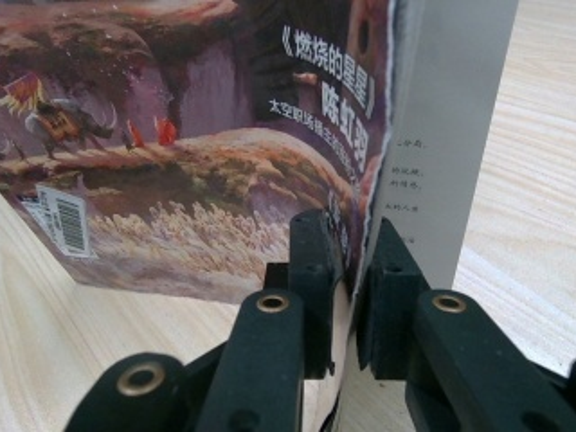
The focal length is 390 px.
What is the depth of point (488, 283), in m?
0.177
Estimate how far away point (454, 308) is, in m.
0.070
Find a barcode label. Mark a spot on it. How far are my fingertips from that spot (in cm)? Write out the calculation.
Where the fingertips would meet: at (332, 238), depth ≈ 11.2 cm
Barcode label: at (56, 211), depth ≈ 16.8 cm
Ahead = object depth - fingertip depth = 16.8 - 11.2 = 5.6 cm
Right of the fingertips ≈ -11.5 cm
Down from the fingertips ≈ -0.8 cm
Total distance = sqrt(ahead^2 + right^2 + down^2) = sqrt(5.6^2 + (-11.5)^2 + (-0.8)^2) = 12.8 cm
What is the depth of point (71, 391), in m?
0.167
